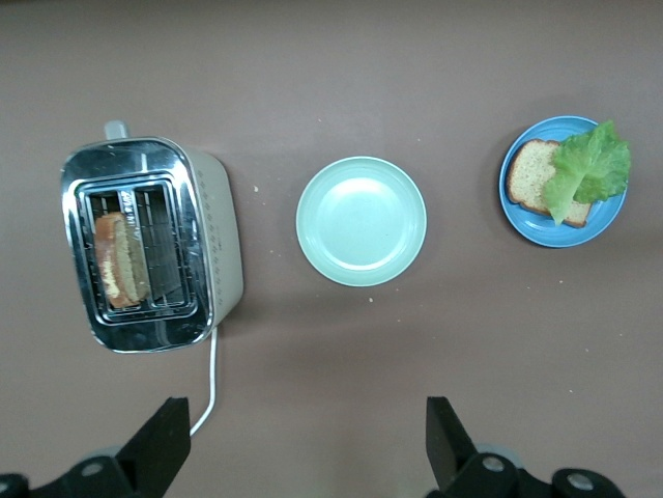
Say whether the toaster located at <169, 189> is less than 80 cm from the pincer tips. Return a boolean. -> True
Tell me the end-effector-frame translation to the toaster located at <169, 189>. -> Left 17.6 cm, up 10.9 cm, forward 29.4 cm
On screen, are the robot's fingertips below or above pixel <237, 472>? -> Above
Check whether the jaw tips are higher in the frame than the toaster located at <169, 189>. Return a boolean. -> False
